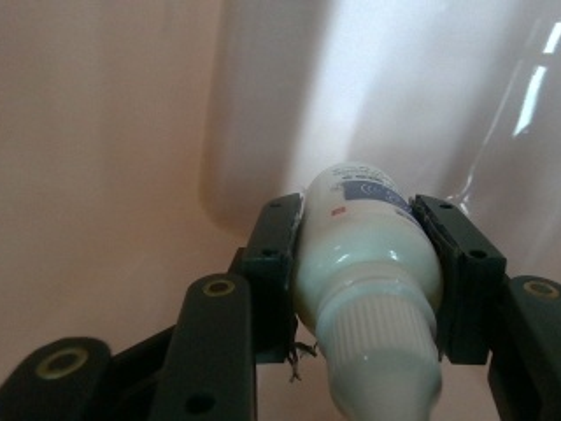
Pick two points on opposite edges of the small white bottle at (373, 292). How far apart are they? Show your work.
True size ≈ 3.0 cm
Edge pixels: (293, 292), (440, 292)
Size in the image = 440 - 293 = 147 px
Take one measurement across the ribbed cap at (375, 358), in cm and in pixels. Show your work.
True size ≈ 1.7 cm
Edge pixels: (329, 365), (435, 351)
Size in the image = sqrt((435 - 329)^2 + (365 - 351)^2) = 107 px
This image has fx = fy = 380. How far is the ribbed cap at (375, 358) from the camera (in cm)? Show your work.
Distance = focal length * true size / size in the image = 380 * 1.7 / 107 = 6.0 cm
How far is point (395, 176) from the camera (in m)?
0.148
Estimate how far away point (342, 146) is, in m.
0.145
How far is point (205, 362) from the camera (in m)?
0.054
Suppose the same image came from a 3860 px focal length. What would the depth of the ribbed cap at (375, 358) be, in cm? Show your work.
Distance = focal length * true size / size in the image = 3860 * 1.7 / 107 = 61.3 cm
